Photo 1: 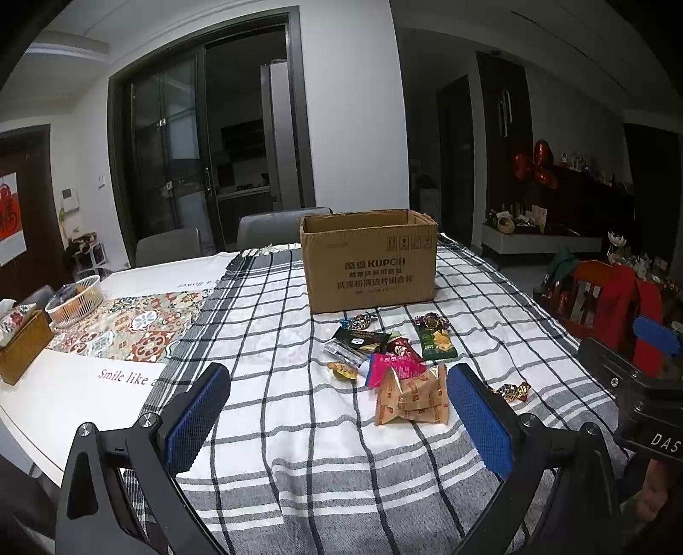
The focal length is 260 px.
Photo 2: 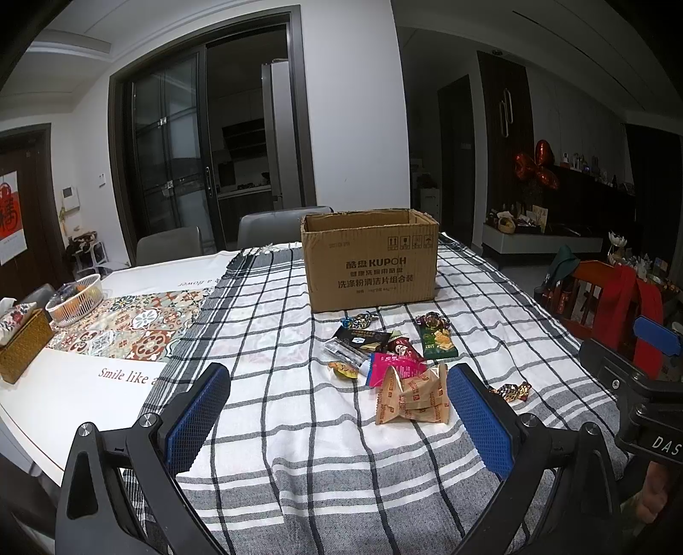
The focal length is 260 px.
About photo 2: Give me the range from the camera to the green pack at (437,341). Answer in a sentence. It's 35.9 cm away.
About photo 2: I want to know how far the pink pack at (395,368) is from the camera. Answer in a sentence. That's 27.7 cm.
